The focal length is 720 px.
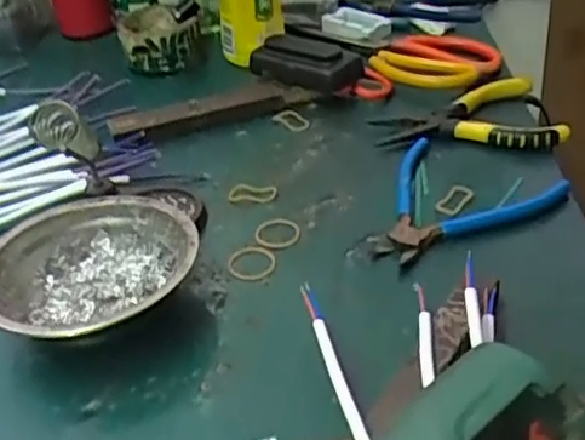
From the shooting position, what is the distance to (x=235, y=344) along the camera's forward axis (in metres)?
0.413

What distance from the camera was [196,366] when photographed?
40.0 centimetres

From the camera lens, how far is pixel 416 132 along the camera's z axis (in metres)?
0.548

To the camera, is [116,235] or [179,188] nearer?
[116,235]

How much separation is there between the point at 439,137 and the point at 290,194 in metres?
0.125

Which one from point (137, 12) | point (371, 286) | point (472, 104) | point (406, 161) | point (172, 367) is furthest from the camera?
point (137, 12)

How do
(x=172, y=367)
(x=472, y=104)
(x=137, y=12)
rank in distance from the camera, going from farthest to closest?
(x=137, y=12)
(x=472, y=104)
(x=172, y=367)

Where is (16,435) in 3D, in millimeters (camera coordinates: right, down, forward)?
(-140, 109, 365)

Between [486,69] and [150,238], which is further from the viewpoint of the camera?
[486,69]

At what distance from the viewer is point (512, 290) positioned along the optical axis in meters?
0.422

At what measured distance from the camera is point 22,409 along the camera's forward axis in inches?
14.89

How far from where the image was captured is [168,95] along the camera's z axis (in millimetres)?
672

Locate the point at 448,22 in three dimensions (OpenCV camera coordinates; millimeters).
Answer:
(140, -176, 641)

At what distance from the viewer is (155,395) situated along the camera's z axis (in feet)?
1.256

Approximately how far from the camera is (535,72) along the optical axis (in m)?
0.799

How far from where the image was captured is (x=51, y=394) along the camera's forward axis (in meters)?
0.385

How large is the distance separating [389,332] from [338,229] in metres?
0.098

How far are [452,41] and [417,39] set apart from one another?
34mm

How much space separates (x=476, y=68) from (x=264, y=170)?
19.9 centimetres

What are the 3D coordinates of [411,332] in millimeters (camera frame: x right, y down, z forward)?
(67, 64, 404)

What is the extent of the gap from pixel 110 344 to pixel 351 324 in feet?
0.457

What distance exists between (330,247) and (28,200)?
226 mm
